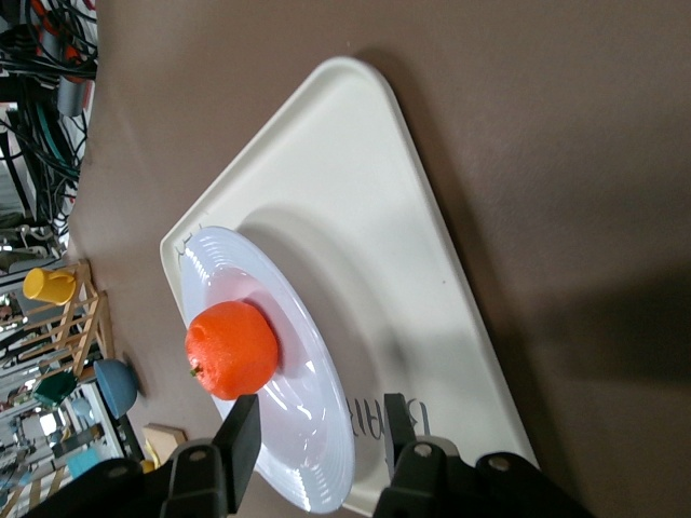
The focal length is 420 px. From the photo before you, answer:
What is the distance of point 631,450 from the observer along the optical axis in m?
0.16

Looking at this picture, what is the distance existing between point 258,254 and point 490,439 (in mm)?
155

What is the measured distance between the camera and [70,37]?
0.51 metres

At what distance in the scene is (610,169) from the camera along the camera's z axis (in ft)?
0.45

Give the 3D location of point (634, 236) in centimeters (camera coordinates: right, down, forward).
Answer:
(9.4, -0.8, 13.6)

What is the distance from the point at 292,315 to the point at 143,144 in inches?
13.39

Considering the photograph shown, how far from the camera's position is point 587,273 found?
0.15 m

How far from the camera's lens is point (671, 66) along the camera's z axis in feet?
0.39

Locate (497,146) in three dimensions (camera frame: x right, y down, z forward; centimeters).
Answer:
(5.8, -4.5, 16.2)

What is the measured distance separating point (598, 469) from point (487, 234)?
10.6 centimetres

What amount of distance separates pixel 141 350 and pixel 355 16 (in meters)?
0.75

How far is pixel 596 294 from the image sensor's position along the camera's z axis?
0.15m

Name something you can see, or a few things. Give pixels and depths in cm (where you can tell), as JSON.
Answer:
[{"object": "pale plate", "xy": [308, 367]}, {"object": "orange", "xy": [231, 348], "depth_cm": 27.3}, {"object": "cream bear-printed tray", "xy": [356, 216], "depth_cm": 22.7}]

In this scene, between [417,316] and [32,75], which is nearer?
[417,316]

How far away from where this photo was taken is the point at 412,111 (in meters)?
0.19

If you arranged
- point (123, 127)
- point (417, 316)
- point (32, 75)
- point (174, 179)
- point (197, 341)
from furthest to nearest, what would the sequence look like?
1. point (32, 75)
2. point (123, 127)
3. point (174, 179)
4. point (197, 341)
5. point (417, 316)

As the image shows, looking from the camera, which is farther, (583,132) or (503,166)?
(503,166)

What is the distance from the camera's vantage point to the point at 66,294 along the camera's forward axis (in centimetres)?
90.5
